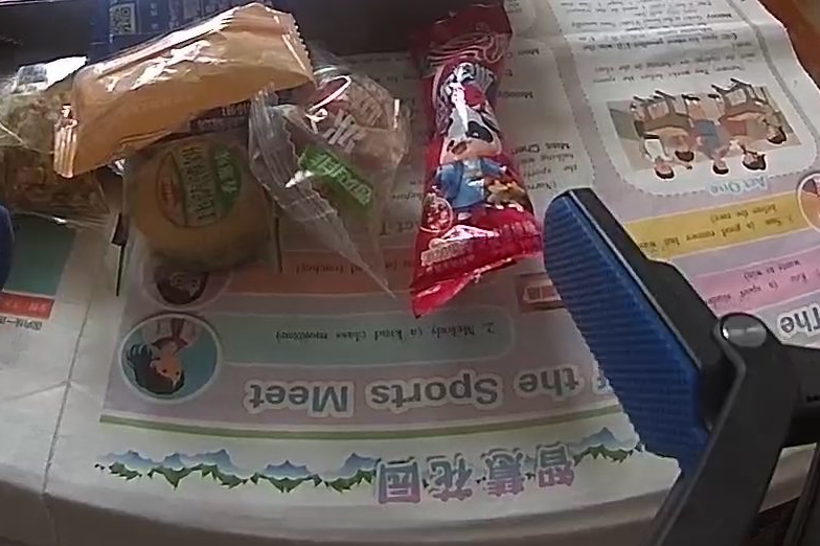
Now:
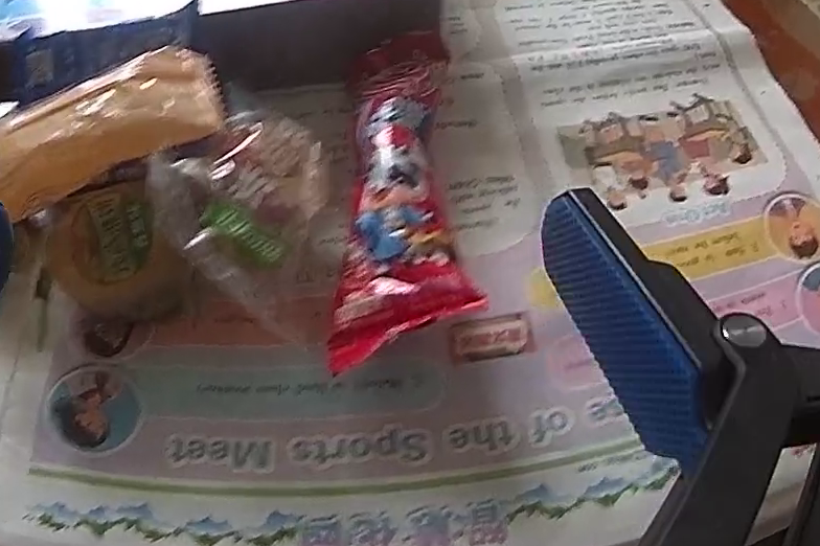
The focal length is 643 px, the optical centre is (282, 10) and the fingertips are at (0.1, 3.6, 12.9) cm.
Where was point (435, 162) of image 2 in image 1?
[502, 126]
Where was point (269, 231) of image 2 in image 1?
[361, 176]
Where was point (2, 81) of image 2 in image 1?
[79, 33]
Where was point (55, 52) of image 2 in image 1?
[139, 6]
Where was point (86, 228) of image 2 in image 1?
[171, 175]
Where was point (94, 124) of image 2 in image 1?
[190, 70]
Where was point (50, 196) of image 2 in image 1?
[137, 142]
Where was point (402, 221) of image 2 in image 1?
[481, 171]
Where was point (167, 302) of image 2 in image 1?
[246, 251]
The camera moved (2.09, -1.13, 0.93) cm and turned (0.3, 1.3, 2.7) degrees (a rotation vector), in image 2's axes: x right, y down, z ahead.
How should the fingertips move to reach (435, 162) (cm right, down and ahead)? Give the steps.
Match in image 1: (502, 126)
Lens distortion: too large to triangulate
Estimated depth ≈ 20.0 cm
Right of the camera ≈ 5.0 cm
Down from the camera ≈ 4.9 cm
Offset = (right, down, depth) − fingertips = (5.0, 4.9, 20.0) − (0.1, 3.6, 12.9) = (4.9, 1.3, 7.1) cm
Is that point where the fingertips would close? no
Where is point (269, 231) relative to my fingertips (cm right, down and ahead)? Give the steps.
Match in image 1: (361, 176)
Lens distortion: small
With the camera's turn undone = (361, 176) rotated by (-0.3, -1.3, -2.7) degrees = (354, 176)
Disparity in x = 354 − 269 = 85 px
Pixels from centre = 354 − 282 = 72 px
Depth = (focal length × move right − pixels from centre × move ahead) ÷ disparity = (643 × 2.09 − 72 × 0.93) ÷ 85 = (1343.87 − 66.96) ÷ 85 = 1276.91 ÷ 85 = 15.0 cm
Right of the camera ≈ -0.3 cm
Down from the camera ≈ 5.3 cm
Offset = (right, down, depth) − fingertips = (-0.3, 5.3, 15.0) − (0.1, 3.6, 12.9) = (-0.4, 1.7, 2.1) cm
Is that point where the fingertips would close? no
